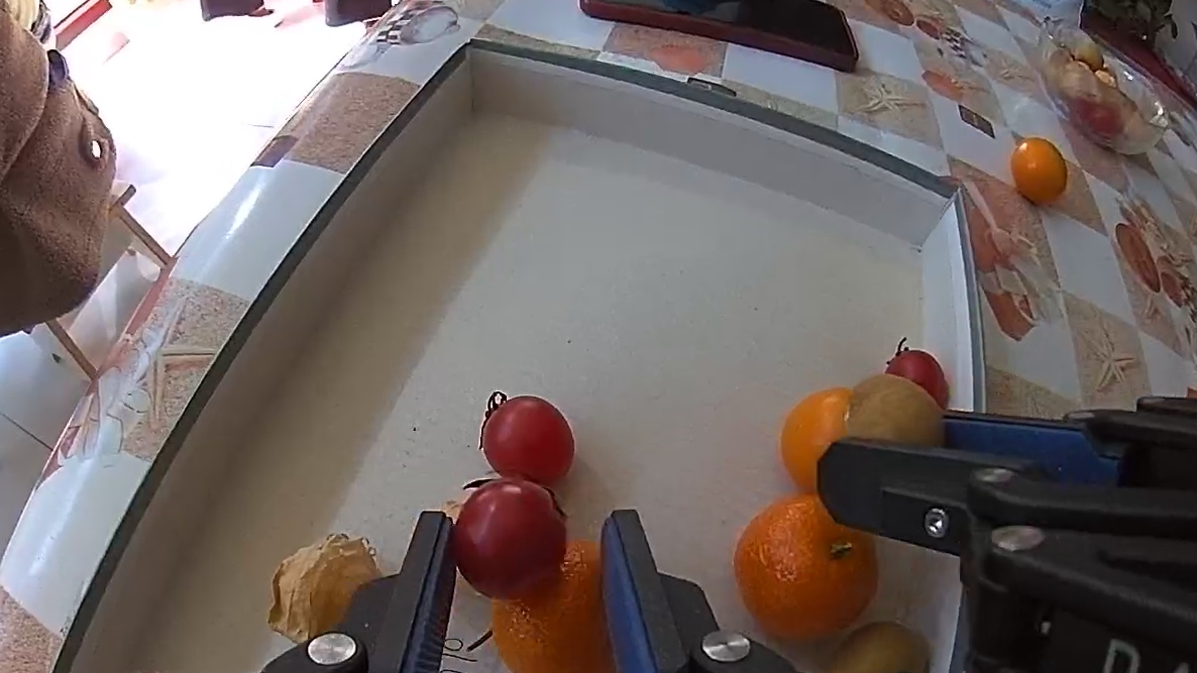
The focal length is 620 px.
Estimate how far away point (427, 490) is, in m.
0.168
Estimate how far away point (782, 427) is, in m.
0.161
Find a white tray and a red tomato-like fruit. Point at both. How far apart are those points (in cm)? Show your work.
White tray: at (660, 262), depth ≈ 20.8 cm
Red tomato-like fruit: at (509, 535), depth ≈ 10.7 cm
Gap in the image plane ≈ 8.3 cm
Depth gap = 20.8 − 10.7 = 10.1 cm
Straight-line distance = √(gap in the image plane² + depth gap²) = √(8.3² + 10.1²) = 13.1 cm
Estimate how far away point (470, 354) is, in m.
0.190
